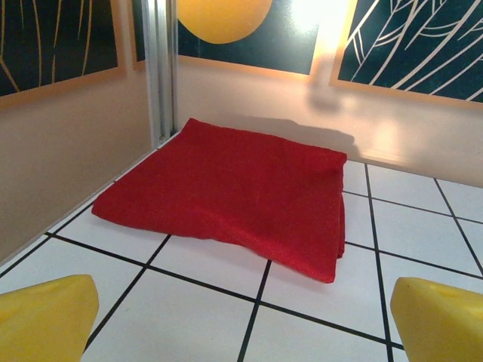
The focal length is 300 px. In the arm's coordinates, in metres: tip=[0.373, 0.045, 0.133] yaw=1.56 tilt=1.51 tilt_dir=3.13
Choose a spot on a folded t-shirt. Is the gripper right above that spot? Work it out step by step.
Folded t-shirt: at (230, 188)
Spot straight below the gripper: below the picture
Error right in the picture ≈ -0.005 m
Error up in the picture ≈ 0.211 m
Picture right, in the arm's axes = (cos(yaw), sin(yaw)) = (cos(1.56), sin(1.56)) = (0.011, 1.000)
Picture up, in the arm's axes = (-sin(yaw), cos(yaw)) = (-1.000, 0.011)
Move = error right · picture right + error up · picture up = -0.005 · (0.011, 1.000) + 0.211 · (-1.000, 0.011) = (-0.211, -0.003) m
New position = tip + move = (0.373, 0.045) + (-0.211, -0.003) = (0.162, 0.042) m
Distance to move = √((-0.211)² + (-0.003)²) = 0.211 m
Lined up (within 0.02 m)? 0.211 ≥ 0.02, so no
